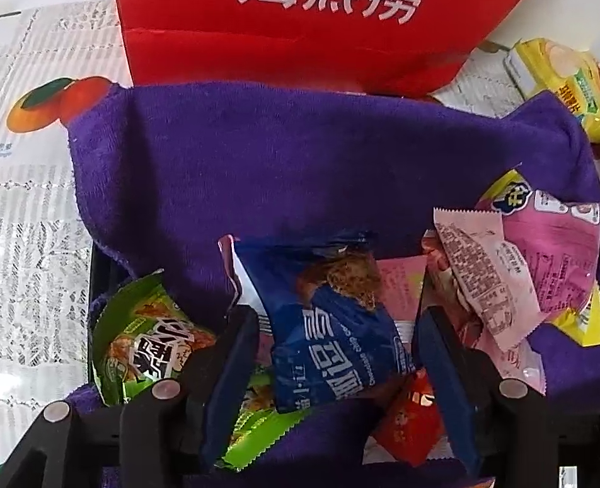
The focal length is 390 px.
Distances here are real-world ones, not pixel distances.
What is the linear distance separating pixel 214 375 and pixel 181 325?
0.187 feet

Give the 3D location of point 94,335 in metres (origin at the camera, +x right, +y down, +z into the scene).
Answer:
(-0.070, 0.032, 0.116)

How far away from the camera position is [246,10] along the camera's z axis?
0.171 metres

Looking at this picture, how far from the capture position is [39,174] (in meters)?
0.187

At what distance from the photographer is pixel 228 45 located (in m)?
0.195

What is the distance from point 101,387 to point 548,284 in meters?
0.214

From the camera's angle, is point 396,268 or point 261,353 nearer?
point 261,353

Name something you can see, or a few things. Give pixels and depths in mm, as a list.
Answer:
- blue cookie packet (338, 333): 121 mm
- green packet (150, 338): 123 mm
- basket (96, 275): 144 mm

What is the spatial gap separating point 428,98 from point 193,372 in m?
0.267

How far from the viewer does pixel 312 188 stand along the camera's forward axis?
21.2 cm

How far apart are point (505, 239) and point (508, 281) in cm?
4.0

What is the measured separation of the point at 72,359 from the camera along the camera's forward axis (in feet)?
0.521

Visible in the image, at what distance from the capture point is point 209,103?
189 mm

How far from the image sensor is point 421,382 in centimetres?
12.9

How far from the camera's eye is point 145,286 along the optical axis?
0.492 feet

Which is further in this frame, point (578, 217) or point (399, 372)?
point (578, 217)

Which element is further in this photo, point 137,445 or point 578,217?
point 578,217

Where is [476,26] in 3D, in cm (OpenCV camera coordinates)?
(10.4, -12.9, 18.7)
